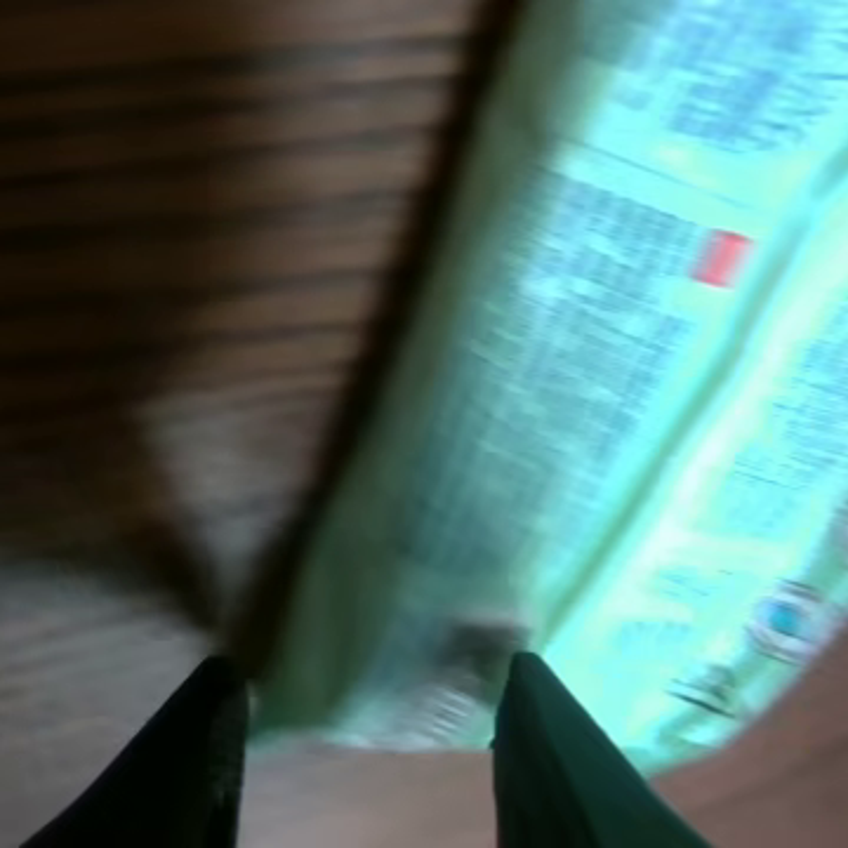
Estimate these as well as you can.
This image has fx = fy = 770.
How far should the hand move laterally to line up with the green packet seen at (764, 305)? (Unit: mm)

right 45 mm

Tell me the up/down offset of the green packet seen at (764, 305) relative to the end effector's line of sight in the wrist image. (Unit: mm)

up 48 mm

How far is it, along the gripper's heading, from the fingertips to the green packet seen at (764, 305)? (Unit: mm)

9 mm

